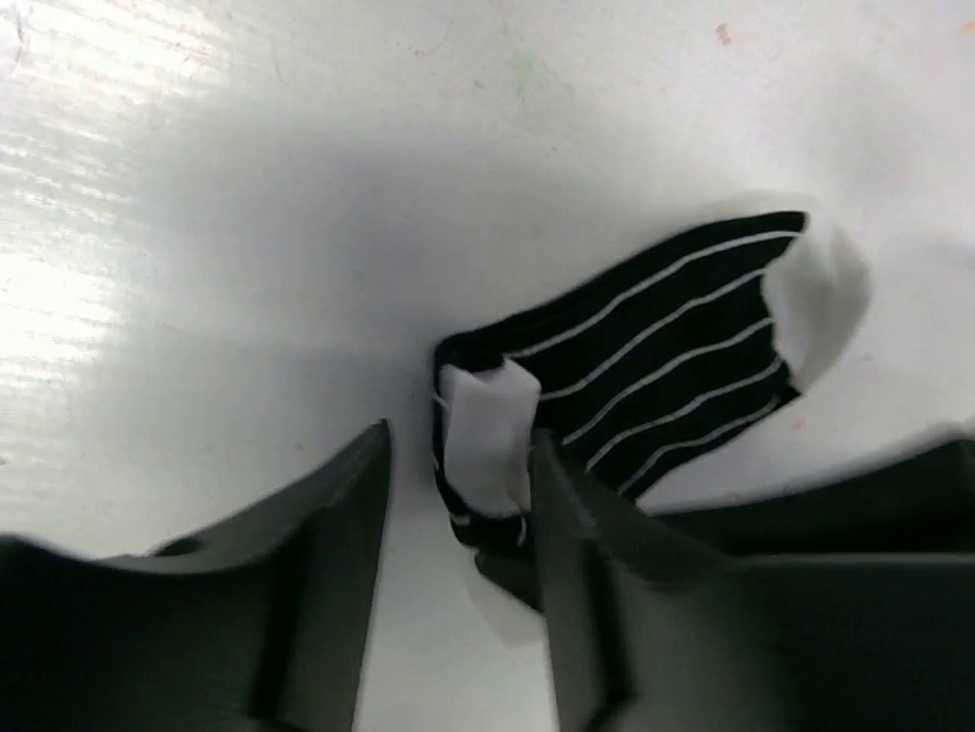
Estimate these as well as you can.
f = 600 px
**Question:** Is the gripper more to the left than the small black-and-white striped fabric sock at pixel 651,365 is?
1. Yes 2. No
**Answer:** 1

